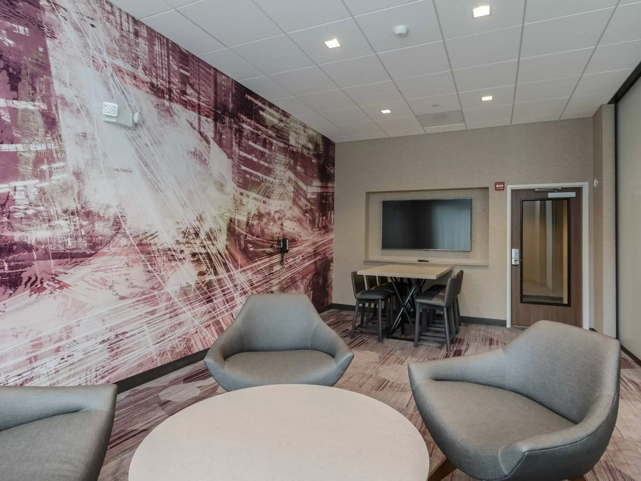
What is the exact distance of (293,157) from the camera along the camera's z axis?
5.37 m

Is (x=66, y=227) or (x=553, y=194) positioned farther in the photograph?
(x=553, y=194)

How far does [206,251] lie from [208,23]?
6.79 ft

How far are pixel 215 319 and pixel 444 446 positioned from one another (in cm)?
293

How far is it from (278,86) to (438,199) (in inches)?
124

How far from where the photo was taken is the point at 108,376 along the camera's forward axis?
9.42ft

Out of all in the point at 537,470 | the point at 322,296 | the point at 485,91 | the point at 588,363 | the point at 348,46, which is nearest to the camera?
the point at 537,470

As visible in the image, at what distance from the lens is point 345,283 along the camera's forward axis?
647cm

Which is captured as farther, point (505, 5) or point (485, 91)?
point (485, 91)

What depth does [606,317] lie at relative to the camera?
4.27m

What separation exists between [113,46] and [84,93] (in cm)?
49

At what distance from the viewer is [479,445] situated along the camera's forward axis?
4.50 feet

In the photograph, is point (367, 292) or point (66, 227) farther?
point (367, 292)

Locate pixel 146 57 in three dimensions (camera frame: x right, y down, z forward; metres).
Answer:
(-1.49, -1.56, 3.16)

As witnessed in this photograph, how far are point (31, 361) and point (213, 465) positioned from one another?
77.3 inches

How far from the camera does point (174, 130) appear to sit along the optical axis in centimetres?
343

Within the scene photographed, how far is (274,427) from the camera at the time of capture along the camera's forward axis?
142 centimetres

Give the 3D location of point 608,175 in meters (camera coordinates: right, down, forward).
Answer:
(3.50, -0.79, 4.28)

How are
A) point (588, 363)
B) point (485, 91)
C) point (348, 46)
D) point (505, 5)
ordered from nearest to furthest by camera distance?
point (588, 363)
point (505, 5)
point (348, 46)
point (485, 91)

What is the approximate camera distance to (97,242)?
2.79m

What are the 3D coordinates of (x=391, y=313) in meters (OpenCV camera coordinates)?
(1.01, 1.04, 5.12)

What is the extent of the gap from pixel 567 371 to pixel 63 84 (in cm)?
354

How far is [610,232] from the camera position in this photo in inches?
167
